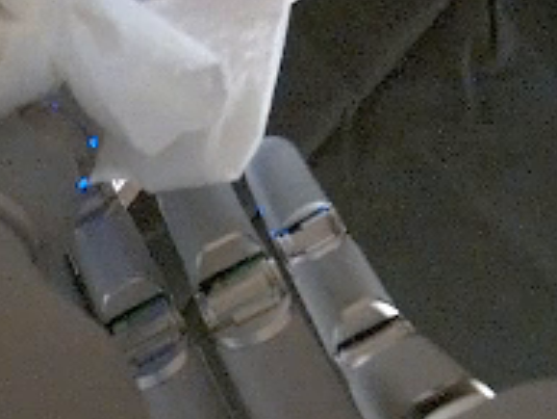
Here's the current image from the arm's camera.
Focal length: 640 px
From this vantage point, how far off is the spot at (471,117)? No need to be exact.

Approximately 17 inches.

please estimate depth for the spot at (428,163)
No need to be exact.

Approximately 18 inches.

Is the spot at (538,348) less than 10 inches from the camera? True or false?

False.

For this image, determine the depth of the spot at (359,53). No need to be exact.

Approximately 17 inches.

